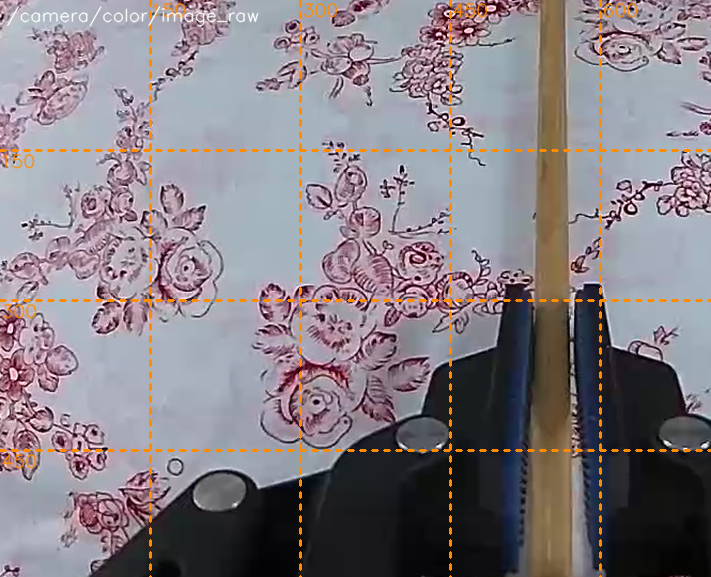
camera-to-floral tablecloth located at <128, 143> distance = 17.4 centimeters.
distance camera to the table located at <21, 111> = 19.0 centimeters.
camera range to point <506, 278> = 13.5 centimeters.
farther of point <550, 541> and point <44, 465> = Point <44, 465>.
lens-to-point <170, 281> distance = 15.1 centimeters.
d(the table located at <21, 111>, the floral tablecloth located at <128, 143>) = 5.1 centimeters.
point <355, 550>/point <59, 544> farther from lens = Point <59, 544>.
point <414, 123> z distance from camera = 15.8 centimeters.
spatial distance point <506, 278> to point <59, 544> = 11.6 centimeters.
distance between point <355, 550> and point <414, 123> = 11.5 centimeters.
